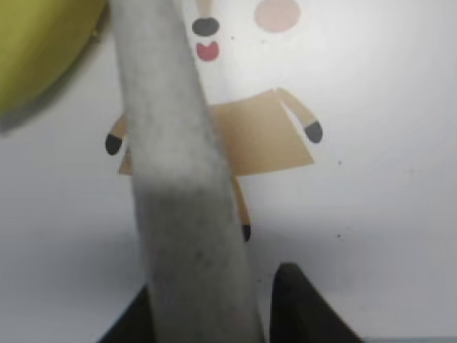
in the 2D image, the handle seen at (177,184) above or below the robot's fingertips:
Above.
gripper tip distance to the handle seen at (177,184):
48 mm.
